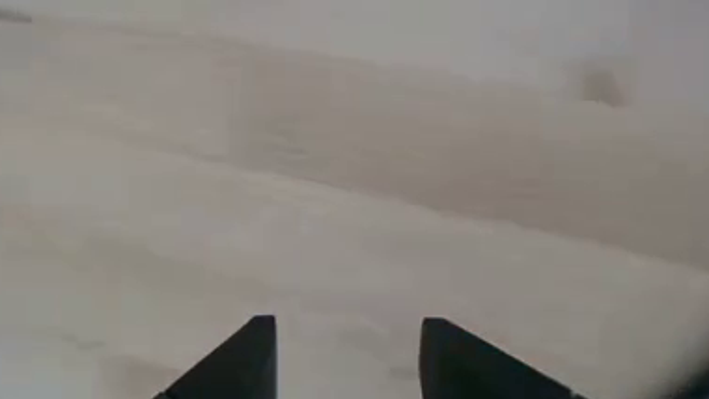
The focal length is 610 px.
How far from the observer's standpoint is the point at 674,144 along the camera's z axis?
0.699 ft

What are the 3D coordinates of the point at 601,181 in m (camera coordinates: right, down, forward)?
(0.085, -0.006, 0.219)

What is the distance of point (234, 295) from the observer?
254 millimetres

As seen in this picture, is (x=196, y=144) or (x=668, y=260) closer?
(x=668, y=260)

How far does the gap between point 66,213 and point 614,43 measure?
23.6 centimetres

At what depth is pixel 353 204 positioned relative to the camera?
23.9 cm

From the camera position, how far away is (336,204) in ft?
0.790

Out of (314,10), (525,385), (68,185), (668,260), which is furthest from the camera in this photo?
(68,185)

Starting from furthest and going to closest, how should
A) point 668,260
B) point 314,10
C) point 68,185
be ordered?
1. point 68,185
2. point 314,10
3. point 668,260

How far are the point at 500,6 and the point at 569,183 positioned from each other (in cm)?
6.7

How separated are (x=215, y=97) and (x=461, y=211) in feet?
0.360

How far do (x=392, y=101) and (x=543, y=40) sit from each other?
56mm

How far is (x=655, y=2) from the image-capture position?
8.35 inches

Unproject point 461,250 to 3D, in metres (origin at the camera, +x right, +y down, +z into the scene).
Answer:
(0.040, 0.020, 0.231)

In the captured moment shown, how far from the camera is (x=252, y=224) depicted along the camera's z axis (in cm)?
25.0

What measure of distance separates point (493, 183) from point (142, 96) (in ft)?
0.495

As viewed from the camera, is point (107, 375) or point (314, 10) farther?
point (107, 375)

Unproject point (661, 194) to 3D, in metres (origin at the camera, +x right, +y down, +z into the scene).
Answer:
(0.103, -0.001, 0.215)

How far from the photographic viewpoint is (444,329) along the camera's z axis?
101 mm

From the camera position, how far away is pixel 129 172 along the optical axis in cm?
26.2

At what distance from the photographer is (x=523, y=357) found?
0.229 m

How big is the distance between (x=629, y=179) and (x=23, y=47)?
0.261 metres

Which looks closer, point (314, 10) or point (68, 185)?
point (314, 10)
